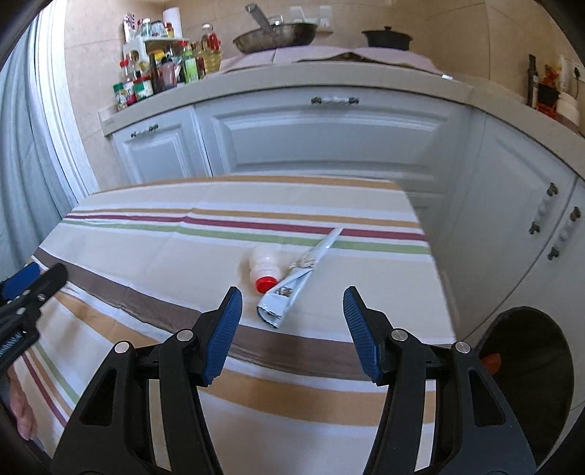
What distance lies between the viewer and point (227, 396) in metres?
0.117

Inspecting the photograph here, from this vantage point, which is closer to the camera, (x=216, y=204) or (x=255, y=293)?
(x=255, y=293)

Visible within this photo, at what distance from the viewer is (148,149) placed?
0.606 meters

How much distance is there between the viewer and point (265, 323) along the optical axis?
0.526 ft

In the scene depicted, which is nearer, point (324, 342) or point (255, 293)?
point (324, 342)

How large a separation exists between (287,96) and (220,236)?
0.437 meters

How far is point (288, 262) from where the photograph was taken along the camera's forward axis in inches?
8.11

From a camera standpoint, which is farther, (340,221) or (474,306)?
(474,306)

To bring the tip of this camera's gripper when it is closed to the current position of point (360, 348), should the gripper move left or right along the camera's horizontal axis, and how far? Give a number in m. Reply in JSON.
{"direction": "right", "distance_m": 0.027}

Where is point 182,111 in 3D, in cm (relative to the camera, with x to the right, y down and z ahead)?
(-32.1, -35.7, 52.2)

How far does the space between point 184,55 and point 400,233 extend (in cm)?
93.9

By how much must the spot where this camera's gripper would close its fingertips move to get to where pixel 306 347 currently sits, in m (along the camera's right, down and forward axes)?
(0.008, 0.041, 0.014)

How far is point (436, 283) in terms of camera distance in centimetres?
16.8

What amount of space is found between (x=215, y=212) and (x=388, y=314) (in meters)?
0.232

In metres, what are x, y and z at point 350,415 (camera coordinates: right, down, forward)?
(0.035, 0.110, 0.102)

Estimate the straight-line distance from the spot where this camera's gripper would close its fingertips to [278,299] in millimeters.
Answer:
32

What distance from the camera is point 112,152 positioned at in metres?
0.608

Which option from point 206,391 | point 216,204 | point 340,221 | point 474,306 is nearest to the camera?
point 206,391

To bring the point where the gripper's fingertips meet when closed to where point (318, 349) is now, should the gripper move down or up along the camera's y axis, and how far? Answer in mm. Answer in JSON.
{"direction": "down", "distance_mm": 42}

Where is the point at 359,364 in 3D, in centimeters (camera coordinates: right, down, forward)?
(4.4, 8.6, 12.9)

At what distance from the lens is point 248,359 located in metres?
0.138

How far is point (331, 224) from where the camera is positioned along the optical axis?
0.242 m

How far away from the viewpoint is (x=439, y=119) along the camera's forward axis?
0.466m

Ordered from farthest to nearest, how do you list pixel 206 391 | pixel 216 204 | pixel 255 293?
pixel 216 204, pixel 255 293, pixel 206 391

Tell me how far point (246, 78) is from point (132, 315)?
1.804 feet

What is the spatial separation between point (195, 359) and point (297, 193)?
255 mm

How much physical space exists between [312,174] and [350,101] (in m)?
0.247
